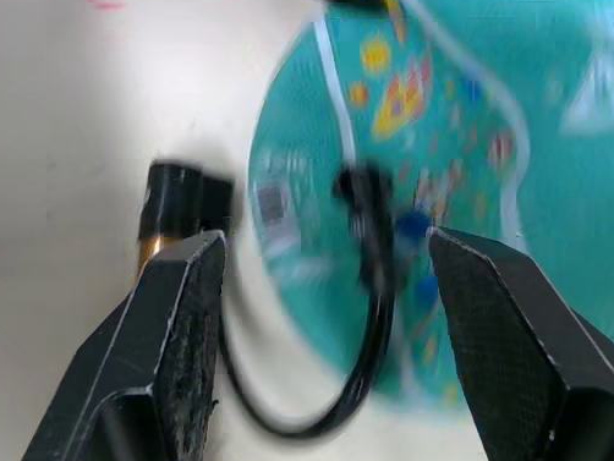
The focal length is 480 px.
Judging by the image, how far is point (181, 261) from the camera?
76 mm

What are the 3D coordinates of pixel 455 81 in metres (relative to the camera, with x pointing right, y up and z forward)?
(0.056, 0.057, 0.181)

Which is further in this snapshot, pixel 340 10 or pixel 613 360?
pixel 340 10

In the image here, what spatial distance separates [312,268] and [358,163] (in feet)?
0.150

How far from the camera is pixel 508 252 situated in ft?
0.263

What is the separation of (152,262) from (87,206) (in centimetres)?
18.4

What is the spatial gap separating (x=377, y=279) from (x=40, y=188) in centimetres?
17.6

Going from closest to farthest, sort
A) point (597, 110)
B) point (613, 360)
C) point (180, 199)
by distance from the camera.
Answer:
point (613, 360) → point (597, 110) → point (180, 199)

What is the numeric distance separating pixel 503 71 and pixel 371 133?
0.172 feet

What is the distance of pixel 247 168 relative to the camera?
26.0 cm

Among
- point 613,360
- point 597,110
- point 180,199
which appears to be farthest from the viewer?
point 180,199

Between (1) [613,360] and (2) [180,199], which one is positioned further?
(2) [180,199]

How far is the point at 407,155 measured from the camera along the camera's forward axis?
19.0 centimetres

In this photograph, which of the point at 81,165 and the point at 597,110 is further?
the point at 81,165

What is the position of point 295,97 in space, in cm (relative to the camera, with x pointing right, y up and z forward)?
(-0.5, 5.4, 19.3)

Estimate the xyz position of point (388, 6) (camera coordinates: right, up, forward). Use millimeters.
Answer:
(31, 87, 182)

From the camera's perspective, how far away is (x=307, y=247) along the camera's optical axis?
18.3cm

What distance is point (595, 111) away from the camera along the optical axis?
0.159 metres

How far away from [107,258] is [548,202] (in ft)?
0.646

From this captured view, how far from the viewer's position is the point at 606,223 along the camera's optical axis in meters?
0.154

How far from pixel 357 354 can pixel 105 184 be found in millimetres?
157

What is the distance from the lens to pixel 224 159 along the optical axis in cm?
25.8

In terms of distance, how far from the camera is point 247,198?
0.257 metres
